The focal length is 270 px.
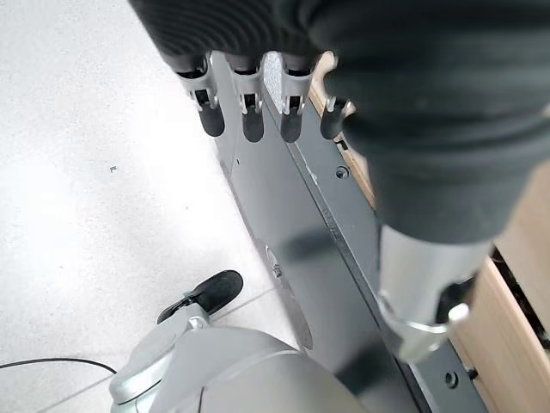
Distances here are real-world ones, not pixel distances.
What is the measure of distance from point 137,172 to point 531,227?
650 mm

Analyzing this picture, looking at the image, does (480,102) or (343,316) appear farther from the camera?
(343,316)

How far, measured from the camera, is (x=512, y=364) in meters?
0.119

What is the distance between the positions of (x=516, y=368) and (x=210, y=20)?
173 millimetres

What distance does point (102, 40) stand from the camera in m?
0.635

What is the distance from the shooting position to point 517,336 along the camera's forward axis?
114mm

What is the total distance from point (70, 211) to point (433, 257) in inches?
26.58

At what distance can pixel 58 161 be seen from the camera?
565mm

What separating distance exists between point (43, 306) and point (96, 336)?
0.376 feet

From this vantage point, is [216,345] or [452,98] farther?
[216,345]

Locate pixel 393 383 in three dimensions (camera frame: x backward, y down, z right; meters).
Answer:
(-0.163, 0.098, 0.068)

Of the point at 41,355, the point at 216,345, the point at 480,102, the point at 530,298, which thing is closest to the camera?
the point at 480,102

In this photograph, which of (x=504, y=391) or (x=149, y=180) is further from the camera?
(x=149, y=180)

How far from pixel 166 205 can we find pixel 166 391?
0.518 m

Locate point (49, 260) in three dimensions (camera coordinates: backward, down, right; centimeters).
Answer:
(-52.9, 7.5, -45.4)

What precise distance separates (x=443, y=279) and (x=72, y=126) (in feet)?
2.449

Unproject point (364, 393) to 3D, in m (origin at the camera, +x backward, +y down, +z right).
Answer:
(-0.212, 0.135, 0.066)

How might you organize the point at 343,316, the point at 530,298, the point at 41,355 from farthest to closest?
the point at 41,355, the point at 343,316, the point at 530,298

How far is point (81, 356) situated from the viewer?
506 millimetres

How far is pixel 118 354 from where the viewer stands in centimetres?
51.8

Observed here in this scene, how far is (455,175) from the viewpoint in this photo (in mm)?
51

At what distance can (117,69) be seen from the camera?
629 millimetres

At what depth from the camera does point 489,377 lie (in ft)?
0.436
